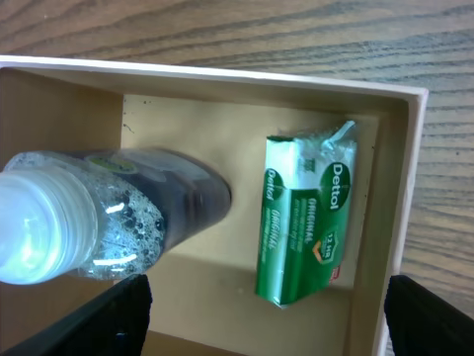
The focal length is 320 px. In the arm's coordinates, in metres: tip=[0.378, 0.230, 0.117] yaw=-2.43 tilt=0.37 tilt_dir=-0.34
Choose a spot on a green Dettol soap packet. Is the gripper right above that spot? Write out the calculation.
Green Dettol soap packet: pixel (308, 174)
Where the gripper would land: (289, 230)
Error right in the image ≈ 0.009 m
Error up in the image ≈ 0.028 m
Image right, in the arm's axes = (cos(yaw), sin(yaw)) = (cos(-2.43), sin(-2.43)) = (-0.757, -0.653)
Image up, in the arm's axes = (-sin(yaw), cos(yaw)) = (0.653, -0.757)
Move = error right × image right + error up × image up = 0.009 × (-0.757, -0.653) + 0.028 × (0.653, -0.757) = (0.011, -0.027) m
New position = tip + move = (0.378, 0.230) + (0.011, -0.027) = (0.389, 0.203) m
Distance to move = √(0.011² + (-0.027)²) = 0.029 m
Lined up (within 0.02 m)? 0.029 ≥ 0.02, so no
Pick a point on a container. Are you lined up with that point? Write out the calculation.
Container: pixel (53, 104)
Where the gripper would land: (289, 230)
Error right in the image ≈ -0.132 m
Error up in the image ≈ 0.065 m
Image right, in the arm's axes = (cos(yaw), sin(yaw)) = (cos(-2.43), sin(-2.43)) = (-0.757, -0.653)
Image up, in the arm's axes = (-sin(yaw), cos(yaw)) = (0.653, -0.757)
Move = error right × image right + error up × image up = -0.132 × (-0.757, -0.653) + 0.065 × (0.653, -0.757) = (0.142, 0.037) m
New position = tip + move = (0.378, 0.230) + (0.142, 0.037) = (0.520, 0.267) m
Distance to move = √(0.142² + 0.037²) = 0.147 m
Lined up (within 0.02 m)? 0.147 ≥ 0.02, so no
